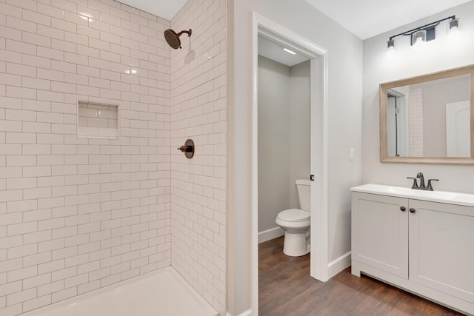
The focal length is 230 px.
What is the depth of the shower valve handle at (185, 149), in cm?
188.0
